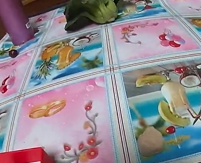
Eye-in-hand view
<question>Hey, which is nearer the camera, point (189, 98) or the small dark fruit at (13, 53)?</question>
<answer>point (189, 98)</answer>
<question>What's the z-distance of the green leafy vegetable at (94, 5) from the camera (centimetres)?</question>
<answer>33.2 centimetres</answer>
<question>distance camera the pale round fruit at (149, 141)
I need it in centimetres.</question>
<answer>15.3 centimetres</answer>
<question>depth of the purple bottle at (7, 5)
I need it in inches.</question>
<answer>14.1 inches</answer>
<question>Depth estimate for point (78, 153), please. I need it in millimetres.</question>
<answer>166 millimetres</answer>
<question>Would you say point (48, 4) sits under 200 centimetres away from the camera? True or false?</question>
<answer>true</answer>
